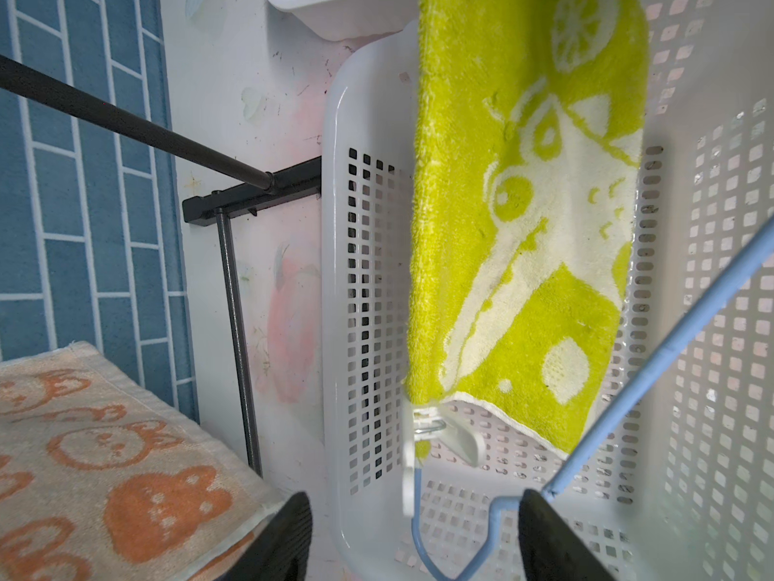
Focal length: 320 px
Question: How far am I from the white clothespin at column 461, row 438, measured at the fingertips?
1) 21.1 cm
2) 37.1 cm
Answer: 1) 21.1 cm

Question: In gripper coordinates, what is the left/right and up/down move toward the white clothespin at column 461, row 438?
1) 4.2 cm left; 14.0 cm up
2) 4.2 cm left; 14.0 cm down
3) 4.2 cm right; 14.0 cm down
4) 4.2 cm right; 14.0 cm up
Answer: 3) 4.2 cm right; 14.0 cm down

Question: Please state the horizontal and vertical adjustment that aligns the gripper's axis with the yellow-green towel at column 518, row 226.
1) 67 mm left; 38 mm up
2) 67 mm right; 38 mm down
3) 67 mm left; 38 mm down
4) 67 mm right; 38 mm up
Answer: 4) 67 mm right; 38 mm up

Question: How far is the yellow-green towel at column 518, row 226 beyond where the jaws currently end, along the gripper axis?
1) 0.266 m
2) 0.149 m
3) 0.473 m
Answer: 2) 0.149 m

